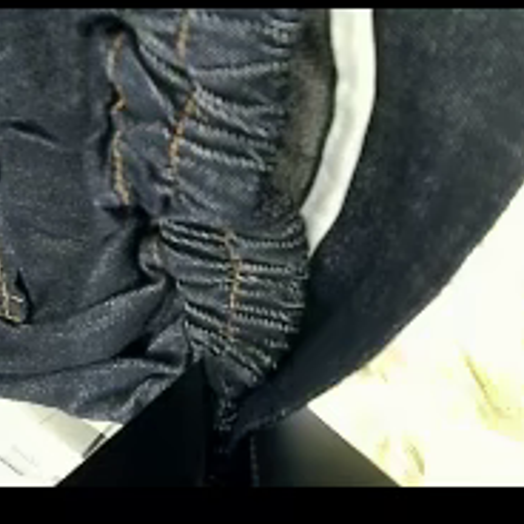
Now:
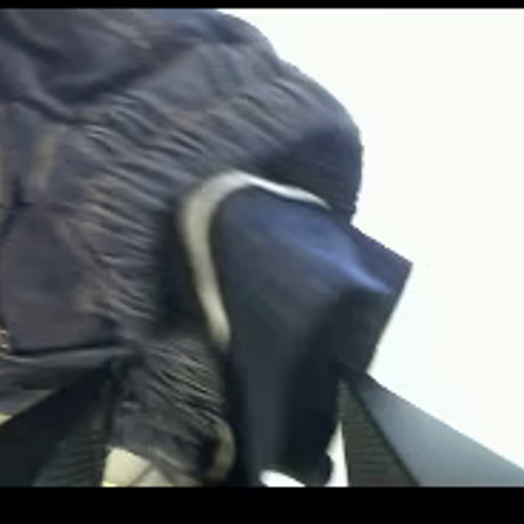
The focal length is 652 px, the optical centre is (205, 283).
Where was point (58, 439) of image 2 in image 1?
on the gripper
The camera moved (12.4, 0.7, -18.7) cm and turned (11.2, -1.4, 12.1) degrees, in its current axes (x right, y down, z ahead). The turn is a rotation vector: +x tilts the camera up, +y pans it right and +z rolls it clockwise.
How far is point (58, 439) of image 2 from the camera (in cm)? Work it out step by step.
In image 1: it moves with the camera, so can't triangulate
Estimated depth ≈ 14.4 cm
